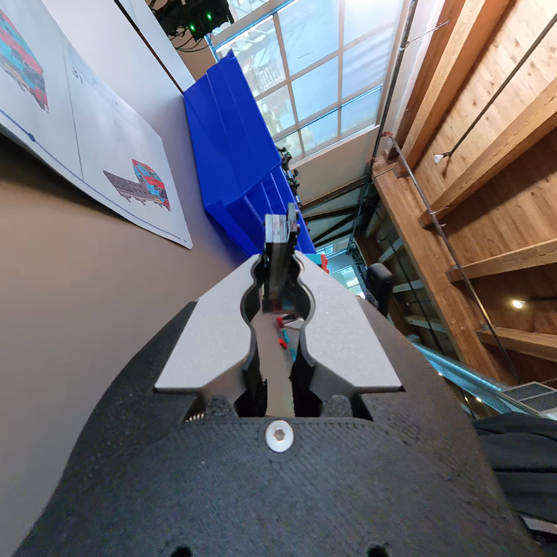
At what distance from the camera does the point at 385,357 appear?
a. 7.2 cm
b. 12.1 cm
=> a
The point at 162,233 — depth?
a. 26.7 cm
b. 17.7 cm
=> b
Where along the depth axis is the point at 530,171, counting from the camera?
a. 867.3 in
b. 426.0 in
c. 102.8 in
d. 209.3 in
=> c
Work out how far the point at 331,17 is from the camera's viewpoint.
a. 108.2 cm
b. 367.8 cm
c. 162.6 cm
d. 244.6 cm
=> d
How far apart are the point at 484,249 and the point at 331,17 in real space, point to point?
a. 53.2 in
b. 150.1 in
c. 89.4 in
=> b
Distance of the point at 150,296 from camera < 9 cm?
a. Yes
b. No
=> b
